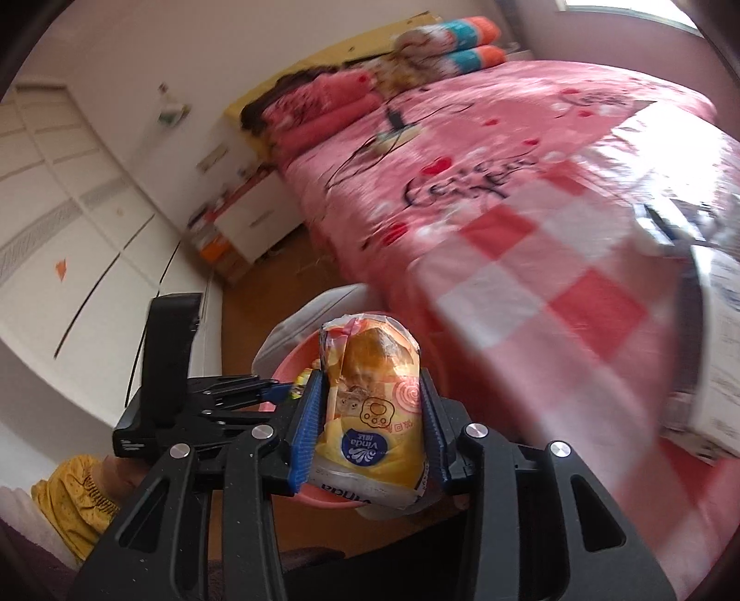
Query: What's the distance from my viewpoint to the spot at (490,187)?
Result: 0.414 m.
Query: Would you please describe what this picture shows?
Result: A black gripper holds a yellow and orange package above a pink container, beside a large pink-covered surface with a red-and-white checked sheet over part of it.
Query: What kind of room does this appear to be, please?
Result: It appears to be a bedroom.
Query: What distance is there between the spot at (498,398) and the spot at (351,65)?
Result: 2.139 m.
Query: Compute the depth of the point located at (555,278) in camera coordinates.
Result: 0.165 m.
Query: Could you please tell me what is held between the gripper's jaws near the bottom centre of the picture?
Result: A Vinda tissue pack
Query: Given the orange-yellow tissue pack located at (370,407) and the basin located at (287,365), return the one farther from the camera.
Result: The basin.
